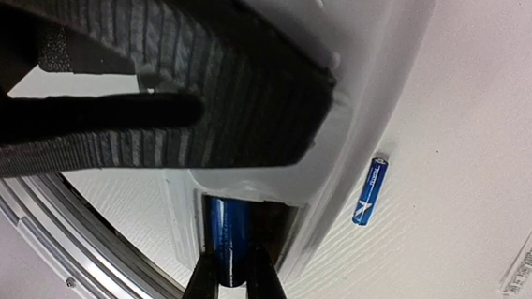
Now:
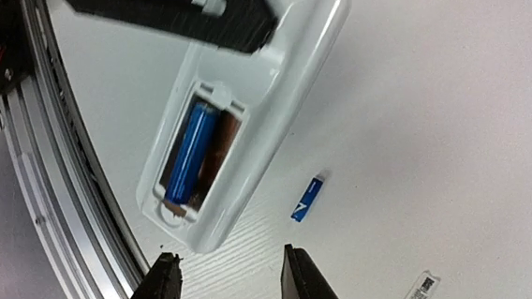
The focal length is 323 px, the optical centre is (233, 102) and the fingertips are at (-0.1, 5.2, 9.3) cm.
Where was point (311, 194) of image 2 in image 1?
[374, 187]
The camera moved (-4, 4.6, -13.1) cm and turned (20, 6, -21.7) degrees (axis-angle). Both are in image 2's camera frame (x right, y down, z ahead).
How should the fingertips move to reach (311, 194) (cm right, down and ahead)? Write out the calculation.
Same point in image 1: (374, 187)
Lens distortion: large, but it mostly cancels out here
With the camera's turn undone = (374, 187) rotated by (-20, -6, 21.7) degrees = (289, 369)
Parallax in y = 369 - 194 = 175 px
Pixels from centre = 369 - 102 = 267 px
Depth = (focal length * move down - pixels from centre * move ahead) / parallax = (323 * 4.6 - 267 * (-13.1)) / 175 = (1485.8 - (-3497.7)) / 175 = 4983.5 / 175 = 28.5 cm
Right of the camera ~ 7.3 cm
Down from the camera ~ 8.5 cm
Offset = (right, down, depth) - fingertips = (7.3, 8.5, 28.5) - (-0.1, 5.2, 9.3) = (7.4, 3.3, 19.2) cm
Between the fingers? no
